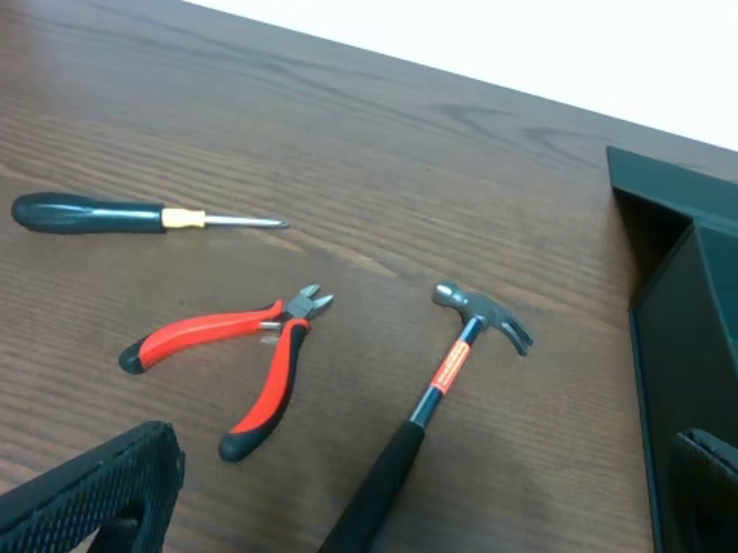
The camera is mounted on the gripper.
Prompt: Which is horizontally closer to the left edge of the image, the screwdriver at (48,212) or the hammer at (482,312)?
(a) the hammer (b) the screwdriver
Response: (b)

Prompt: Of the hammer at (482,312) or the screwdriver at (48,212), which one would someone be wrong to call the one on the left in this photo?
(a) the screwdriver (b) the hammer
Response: (b)

